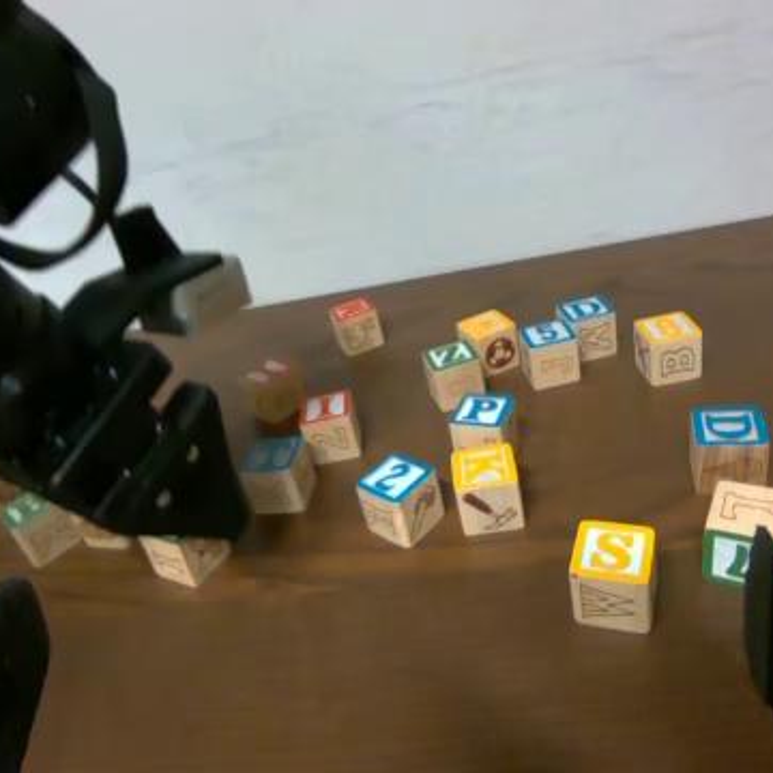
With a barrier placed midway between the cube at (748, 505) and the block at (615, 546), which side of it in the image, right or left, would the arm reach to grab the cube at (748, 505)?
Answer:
right
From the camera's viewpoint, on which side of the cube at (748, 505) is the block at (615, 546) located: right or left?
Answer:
left
